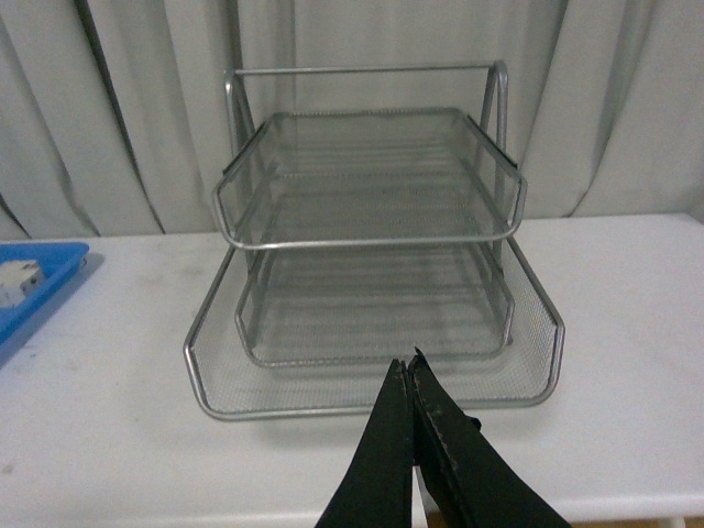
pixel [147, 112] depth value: 23in
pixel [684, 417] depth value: 16in
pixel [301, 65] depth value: 23in
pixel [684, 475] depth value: 14in
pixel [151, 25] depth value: 21in
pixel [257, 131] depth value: 22in
